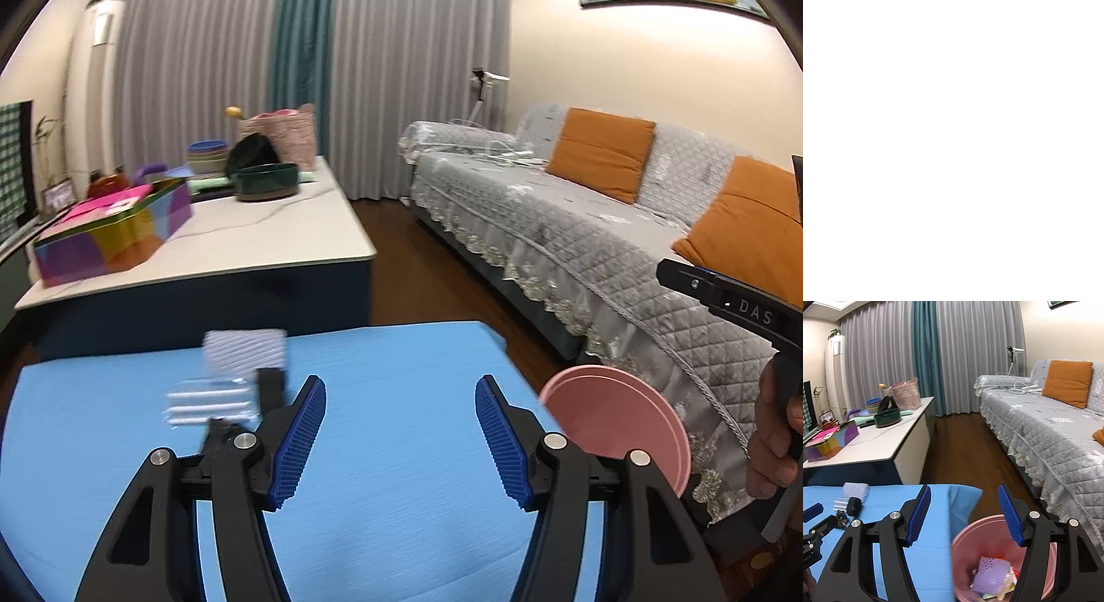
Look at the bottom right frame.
Give me the depth of the pink bin @ 964,555. Give it in inches. A rough figure will do. Leave out the unit. 12
Okay, how far behind the surface at 941,457 does the surface at 921,396 sit? Give it in inches. A rough figure will do. Leave out the unit. 33
How distant is the surface at 1001,442 from the pink bin @ 964,555? Give it in inches. A rough figure will do. Leave out the unit. 34
distance from camera to the surface at 1001,442? Give it in inches. A rough figure will do. Leave out the unit. 40
Estimate the distance that separates the surface at 994,458 and the surface at 949,527. Give it in inches. A rough figure will do. Leave out the unit. 32
So which is further, the surface at 994,458 or the surface at 949,527? surface at 994,458
Guess how far the surface at 943,354 is from the lens. Give it in inches. A rough figure will do. Leave out the unit. 67
Work out how far the surface at 1017,463 is from the camera's viewpoint. Give it in inches. A rough figure will do. Leave out the unit. 27
